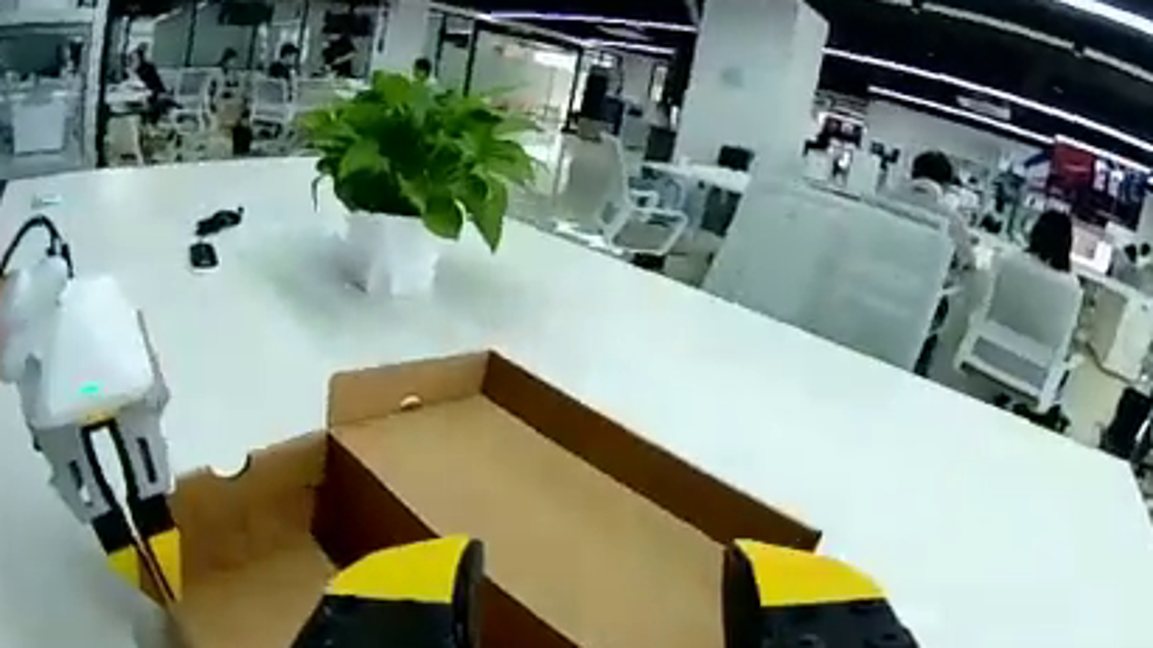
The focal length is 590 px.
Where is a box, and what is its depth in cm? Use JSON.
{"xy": [601, 528], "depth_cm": 34.3}
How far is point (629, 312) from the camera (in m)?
0.97
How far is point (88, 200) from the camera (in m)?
1.00
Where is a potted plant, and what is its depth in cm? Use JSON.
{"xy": [419, 158], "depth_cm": 76.1}
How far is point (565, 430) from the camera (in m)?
0.43
